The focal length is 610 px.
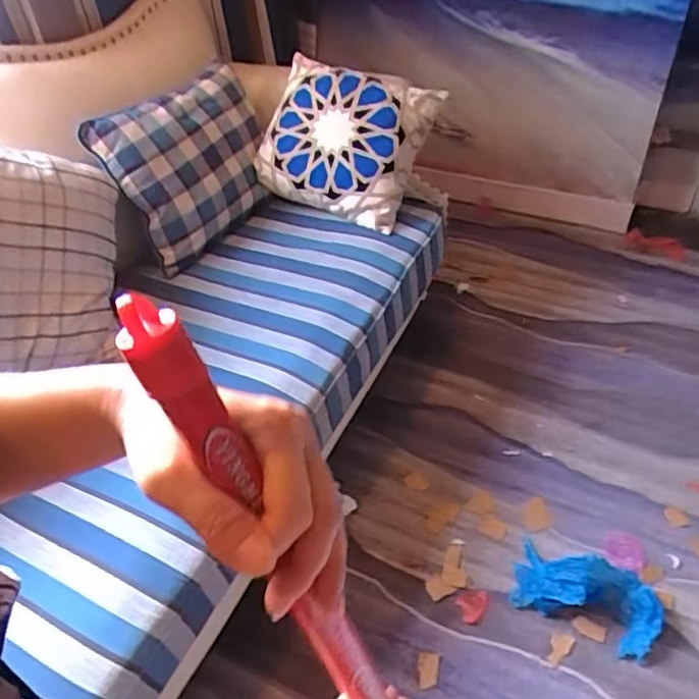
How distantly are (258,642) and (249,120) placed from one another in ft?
3.952

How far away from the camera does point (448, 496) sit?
4.791 feet

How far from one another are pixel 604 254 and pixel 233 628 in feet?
5.420

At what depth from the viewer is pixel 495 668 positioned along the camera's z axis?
3.871 ft

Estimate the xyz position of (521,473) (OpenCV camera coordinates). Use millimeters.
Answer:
(416, 300, 1486)

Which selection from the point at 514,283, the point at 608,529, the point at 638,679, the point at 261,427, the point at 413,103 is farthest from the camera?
the point at 514,283

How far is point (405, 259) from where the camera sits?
1.455 metres

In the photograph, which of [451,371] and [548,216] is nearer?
[451,371]

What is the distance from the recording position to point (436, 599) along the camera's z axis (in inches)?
50.42

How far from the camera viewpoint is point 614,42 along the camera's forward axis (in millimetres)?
1851

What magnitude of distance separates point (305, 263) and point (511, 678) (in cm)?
96.6

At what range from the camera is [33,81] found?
136.4 centimetres

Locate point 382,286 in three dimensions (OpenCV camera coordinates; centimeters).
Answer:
(7.5, -14.2, 139.1)

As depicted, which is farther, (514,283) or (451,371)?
(514,283)

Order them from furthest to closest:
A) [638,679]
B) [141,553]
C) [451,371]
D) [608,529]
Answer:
[451,371] > [608,529] > [638,679] > [141,553]

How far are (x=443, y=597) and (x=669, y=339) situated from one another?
3.373 feet

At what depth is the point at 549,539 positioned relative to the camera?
1.336m

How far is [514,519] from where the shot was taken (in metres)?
1.397

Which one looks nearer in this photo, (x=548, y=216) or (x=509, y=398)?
(x=509, y=398)

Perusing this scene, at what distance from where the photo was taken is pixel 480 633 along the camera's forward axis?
1.224m

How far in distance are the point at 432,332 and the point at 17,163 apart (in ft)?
3.704

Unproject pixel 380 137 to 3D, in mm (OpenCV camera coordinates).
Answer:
(73, -499, 1438)

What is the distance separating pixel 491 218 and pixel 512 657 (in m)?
1.496
